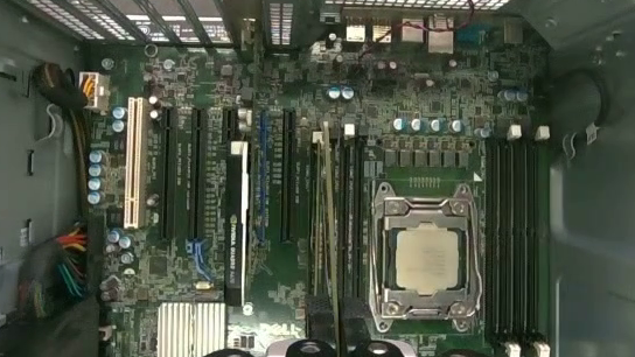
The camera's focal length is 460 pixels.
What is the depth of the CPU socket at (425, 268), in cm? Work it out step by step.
True size ≈ 8.3 cm
Edge pixels: (425, 197), (425, 319)
Apparent size = 319 − 197 = 122 px
Depth = focal length × true size ÷ apparent size = 460 × 8.3 ÷ 122 = 31.3 cm
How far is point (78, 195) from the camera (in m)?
0.310
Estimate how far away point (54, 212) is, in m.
0.282
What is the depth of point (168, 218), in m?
0.312
